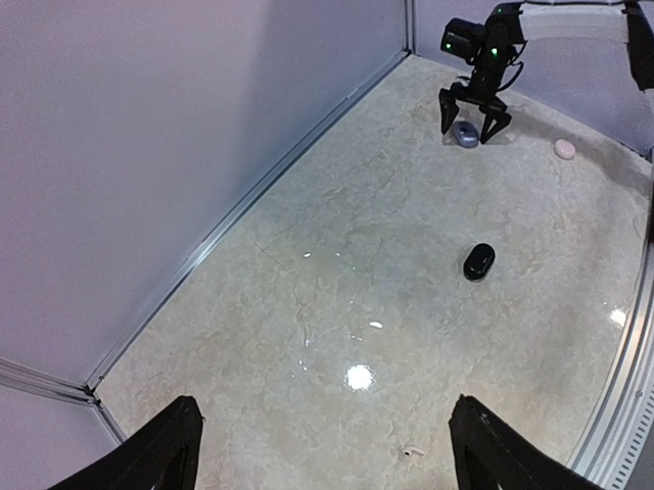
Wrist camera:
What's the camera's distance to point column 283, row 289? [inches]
22.4
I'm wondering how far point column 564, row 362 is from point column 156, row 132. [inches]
28.0
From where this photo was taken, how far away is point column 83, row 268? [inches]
17.9
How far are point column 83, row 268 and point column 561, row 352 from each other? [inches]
29.8
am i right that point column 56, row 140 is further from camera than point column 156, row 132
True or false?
false
